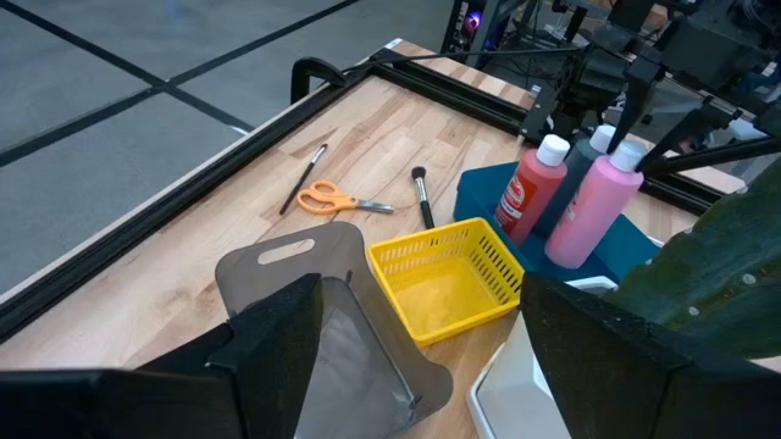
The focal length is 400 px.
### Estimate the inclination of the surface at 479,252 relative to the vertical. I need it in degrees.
11 deg

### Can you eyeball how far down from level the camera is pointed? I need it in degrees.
46 deg

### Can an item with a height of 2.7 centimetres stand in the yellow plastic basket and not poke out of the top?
yes

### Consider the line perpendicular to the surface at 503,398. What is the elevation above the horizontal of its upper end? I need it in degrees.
7 deg

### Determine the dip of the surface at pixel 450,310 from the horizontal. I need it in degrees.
3 deg

